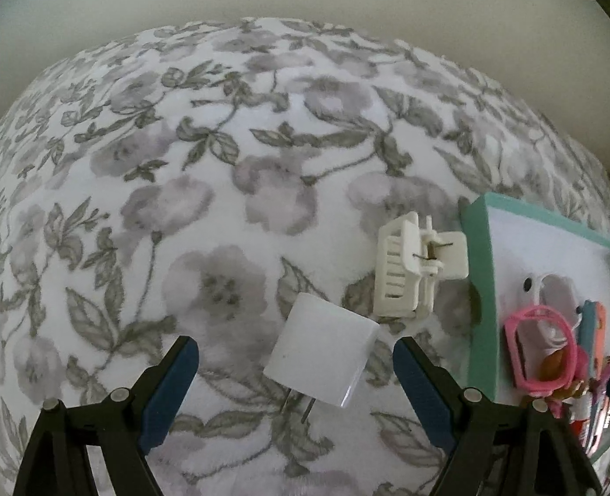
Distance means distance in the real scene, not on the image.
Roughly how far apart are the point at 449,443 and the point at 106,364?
0.18 metres

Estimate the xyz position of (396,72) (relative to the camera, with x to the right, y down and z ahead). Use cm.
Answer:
(10.0, -19.0, 23.3)

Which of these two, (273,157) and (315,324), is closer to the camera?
(315,324)

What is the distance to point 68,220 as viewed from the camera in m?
0.15

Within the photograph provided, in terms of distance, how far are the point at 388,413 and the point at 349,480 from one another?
46mm

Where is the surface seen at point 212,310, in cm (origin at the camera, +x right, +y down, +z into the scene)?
(-5.1, 3.4, 13.9)

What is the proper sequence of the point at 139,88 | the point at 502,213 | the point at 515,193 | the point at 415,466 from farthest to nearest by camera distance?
the point at 139,88
the point at 515,193
the point at 502,213
the point at 415,466

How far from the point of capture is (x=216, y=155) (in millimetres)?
177

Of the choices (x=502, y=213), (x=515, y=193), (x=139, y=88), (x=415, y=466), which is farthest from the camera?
(x=139, y=88)

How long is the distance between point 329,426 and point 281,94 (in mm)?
227

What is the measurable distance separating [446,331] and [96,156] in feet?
0.95

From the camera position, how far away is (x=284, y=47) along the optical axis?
0.24 m

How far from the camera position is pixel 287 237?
157 mm

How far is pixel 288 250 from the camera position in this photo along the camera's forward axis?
15.4 centimetres

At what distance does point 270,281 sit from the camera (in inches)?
5.78

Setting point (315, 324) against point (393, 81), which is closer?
point (315, 324)

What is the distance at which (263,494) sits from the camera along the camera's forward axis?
10.1cm

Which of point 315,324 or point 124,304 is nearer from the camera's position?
point 315,324

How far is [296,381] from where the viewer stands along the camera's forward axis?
0.343ft

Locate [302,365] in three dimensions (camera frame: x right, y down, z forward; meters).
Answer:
(-0.001, 0.049, 0.106)

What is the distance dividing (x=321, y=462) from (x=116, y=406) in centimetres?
11.1

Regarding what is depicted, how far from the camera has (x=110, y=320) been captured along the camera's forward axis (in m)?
0.13

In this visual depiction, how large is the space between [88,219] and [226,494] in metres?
0.21
